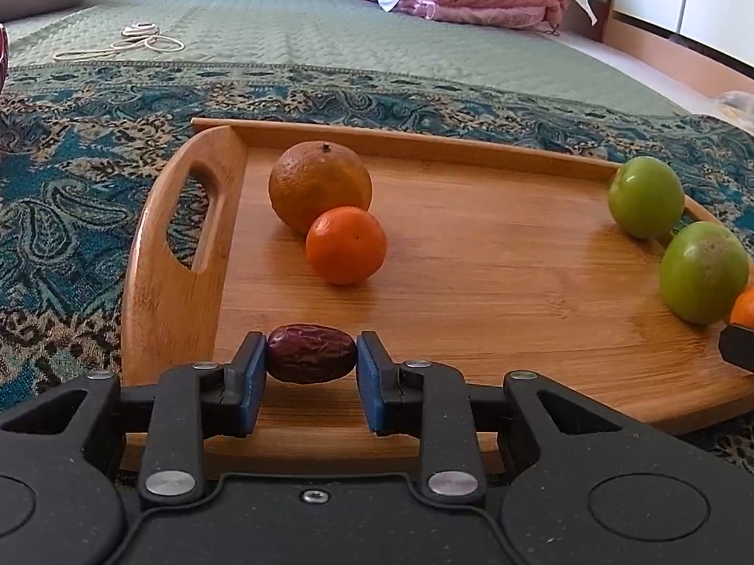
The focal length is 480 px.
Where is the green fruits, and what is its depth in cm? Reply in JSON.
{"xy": [705, 273], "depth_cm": 19.1}
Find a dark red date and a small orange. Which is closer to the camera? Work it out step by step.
Dark red date: pixel (311, 353), depth: about 14.2 cm
Small orange: pixel (346, 245), depth: about 20.6 cm
Compare the depths: 14.2 < 20.6
Answer: dark red date
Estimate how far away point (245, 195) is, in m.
0.28
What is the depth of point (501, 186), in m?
0.33
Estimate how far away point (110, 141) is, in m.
0.34
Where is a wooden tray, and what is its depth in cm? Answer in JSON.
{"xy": [511, 337], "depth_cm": 20.1}
